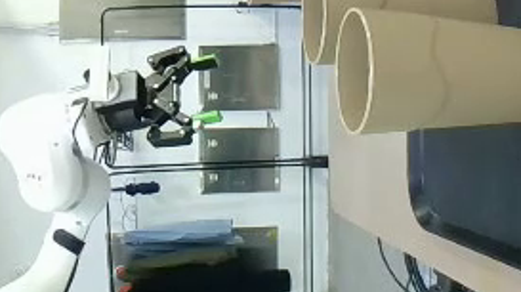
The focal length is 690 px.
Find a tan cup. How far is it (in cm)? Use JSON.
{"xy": [413, 71], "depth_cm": 42.4}
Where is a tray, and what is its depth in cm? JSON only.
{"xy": [502, 189], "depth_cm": 57.6}
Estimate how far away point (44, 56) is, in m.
4.011
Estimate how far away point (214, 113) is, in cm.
416.0
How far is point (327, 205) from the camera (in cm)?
433.0
